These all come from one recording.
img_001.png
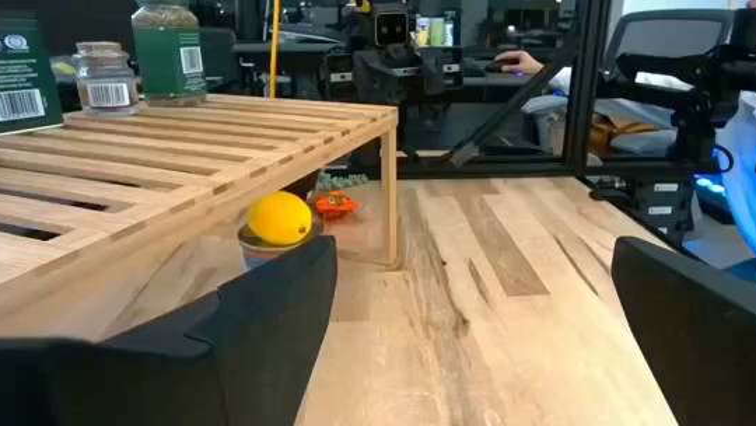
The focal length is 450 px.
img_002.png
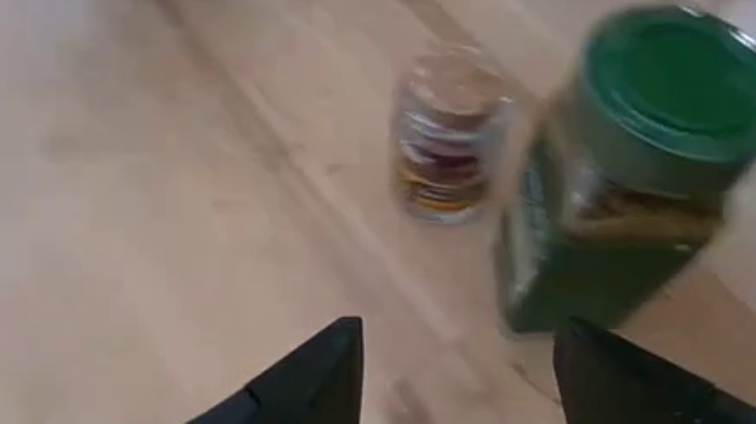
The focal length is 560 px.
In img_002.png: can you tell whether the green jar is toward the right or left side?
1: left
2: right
2: right

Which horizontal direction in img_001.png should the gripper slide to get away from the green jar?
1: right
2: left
1: right

